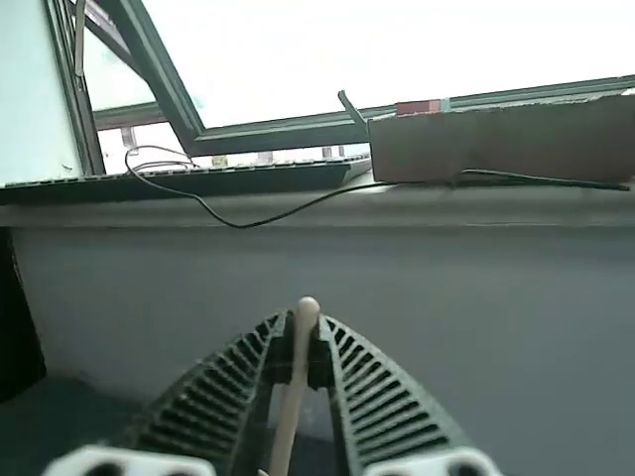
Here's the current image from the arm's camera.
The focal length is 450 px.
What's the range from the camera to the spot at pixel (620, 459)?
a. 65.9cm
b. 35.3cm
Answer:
b.
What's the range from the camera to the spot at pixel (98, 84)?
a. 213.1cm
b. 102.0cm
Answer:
b.
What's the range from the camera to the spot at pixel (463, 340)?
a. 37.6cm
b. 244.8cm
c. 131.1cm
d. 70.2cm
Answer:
a.
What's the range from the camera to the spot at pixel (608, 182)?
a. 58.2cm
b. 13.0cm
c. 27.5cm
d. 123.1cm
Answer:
c.
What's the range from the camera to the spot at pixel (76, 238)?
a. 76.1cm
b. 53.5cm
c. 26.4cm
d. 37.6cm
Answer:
b.
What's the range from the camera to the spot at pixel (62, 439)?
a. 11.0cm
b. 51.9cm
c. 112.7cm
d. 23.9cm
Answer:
b.
